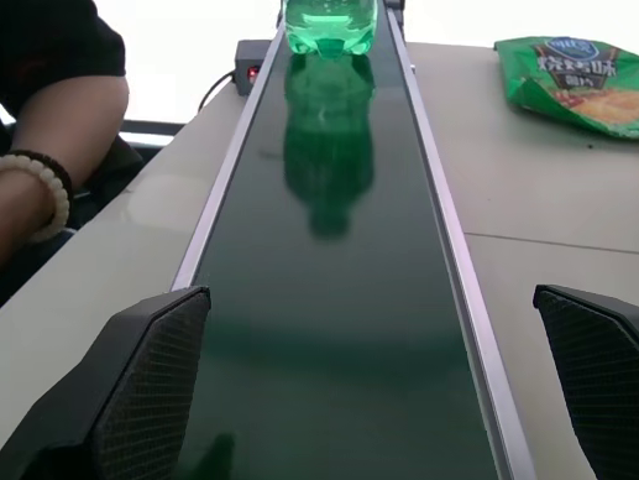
Could you check which is nearer to the camera, the point at (x=614, y=379) or the point at (x=250, y=272)?
A) the point at (x=250, y=272) B) the point at (x=614, y=379)
-> B
Say the depth of the point at (x=508, y=228).
A) 138.1 cm B) 63.3 cm C) 29.0 cm D) 301.2 cm
-> C
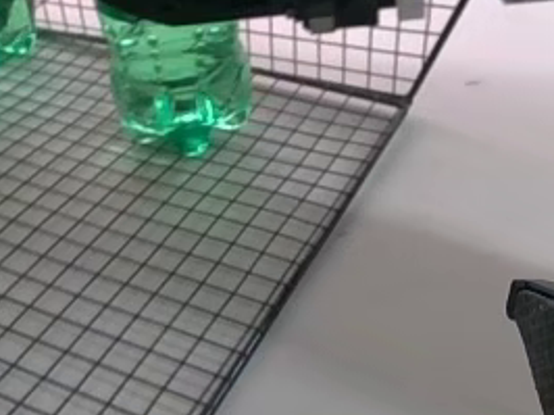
Could you check which is nearer to the camera, the point at (x=17, y=409) or the point at (x=1, y=147)?
A) the point at (x=17, y=409) B) the point at (x=1, y=147)
-> A
Say the depth of the point at (x=101, y=182).
A) 8.8 cm B) 34.6 cm C) 17.5 cm
-> B
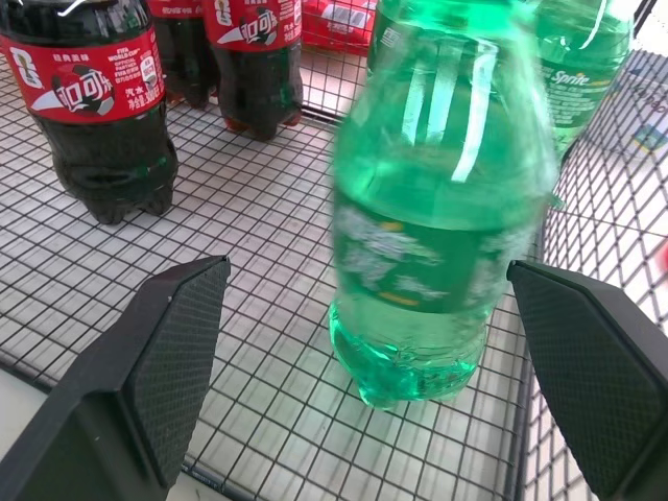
Say the depth of the point at (x=93, y=158).
A) 5.7 cm B) 10.6 cm C) 19.6 cm
-> C
